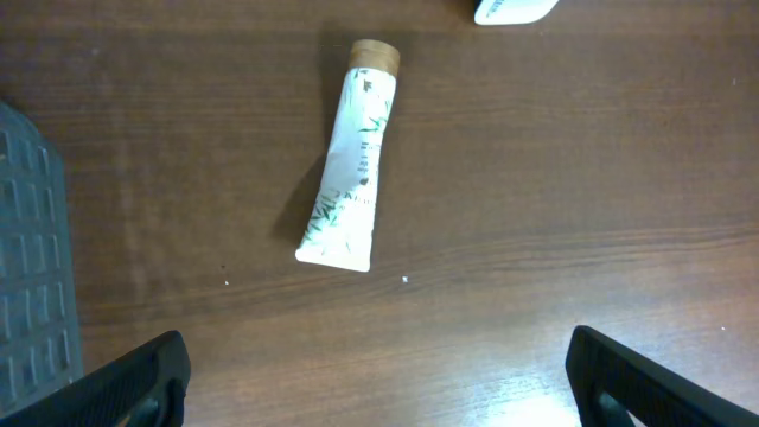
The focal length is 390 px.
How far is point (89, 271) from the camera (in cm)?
33.6
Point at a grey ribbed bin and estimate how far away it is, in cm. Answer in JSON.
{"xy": [40, 349], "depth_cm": 25.6}
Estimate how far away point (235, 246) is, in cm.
36.3
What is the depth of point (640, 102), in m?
0.471
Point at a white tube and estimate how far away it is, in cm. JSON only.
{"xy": [336, 244], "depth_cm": 35.4}
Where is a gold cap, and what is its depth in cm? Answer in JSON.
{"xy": [375, 55], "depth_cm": 34.9}
